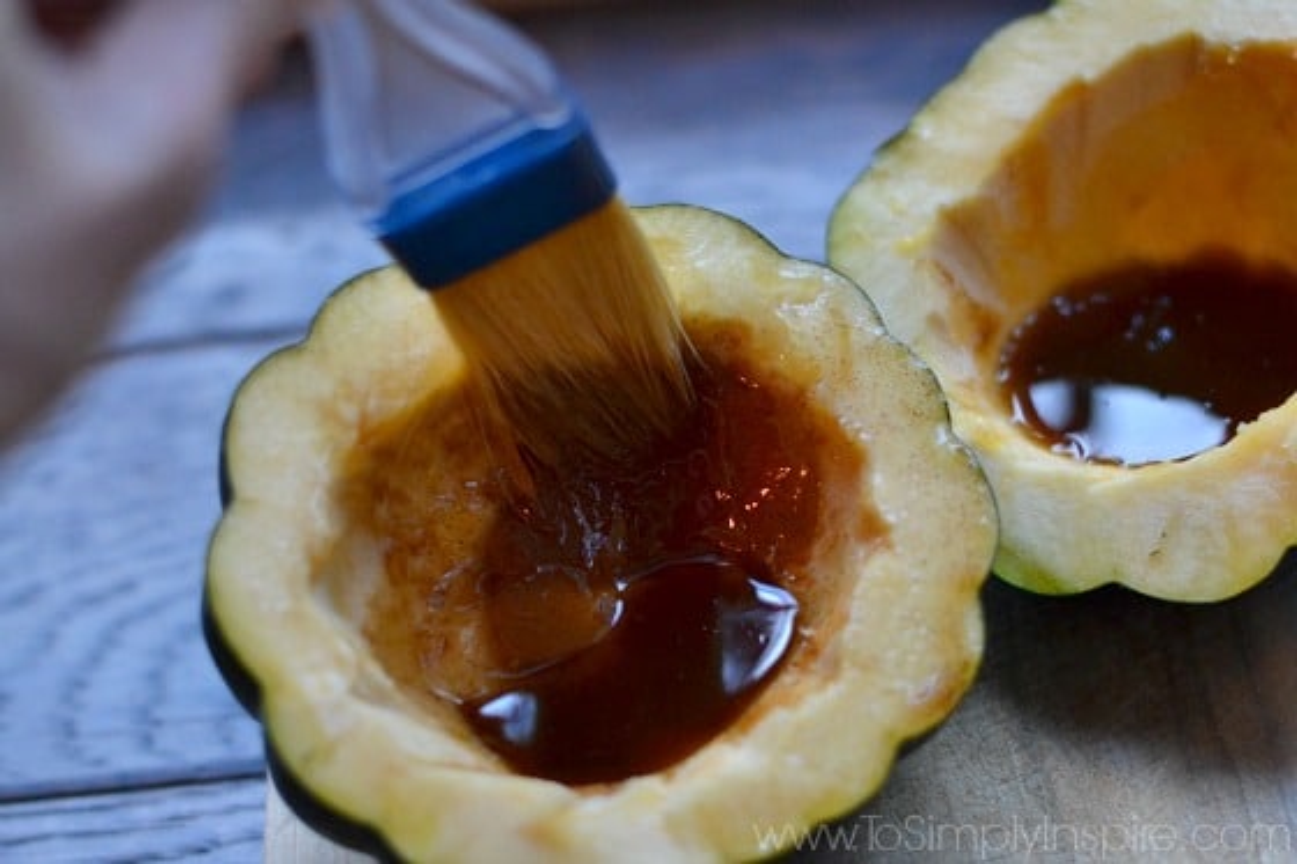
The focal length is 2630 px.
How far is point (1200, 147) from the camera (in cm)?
50.0
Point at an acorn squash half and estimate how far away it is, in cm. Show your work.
Pixel: (733, 777)
Opposite edges: (204, 617), (990, 547)
Size in the image = sqrt((990 - 204)^2 + (617 - 547)^2) = 789 px
Actual size ≈ 12.3 cm
Depth = focal length * actual size / size in the image = 2630 * 12.3 / 789 = 41.0 cm
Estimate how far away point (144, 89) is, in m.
0.37
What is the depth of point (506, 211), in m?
0.40
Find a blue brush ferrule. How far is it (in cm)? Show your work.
Pixel: (496, 202)
Opposite edges: (392, 253), (601, 154)
Size in the image = sqrt((601 - 392)^2 + (253 - 154)^2) = 231 px
Actual size ≈ 3.5 cm
Depth = focal length * actual size / size in the image = 2630 * 3.5 / 231 = 39.8 cm
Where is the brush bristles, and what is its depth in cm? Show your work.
Pixel: (575, 341)
Opposite edges: (524, 249), (633, 450)
Size in the image = sqrt((633 - 524)^2 + (450 - 249)^2) = 229 px
Actual size ≈ 3.8 cm
Depth = focal length * actual size / size in the image = 2630 * 3.8 / 229 = 43.6 cm
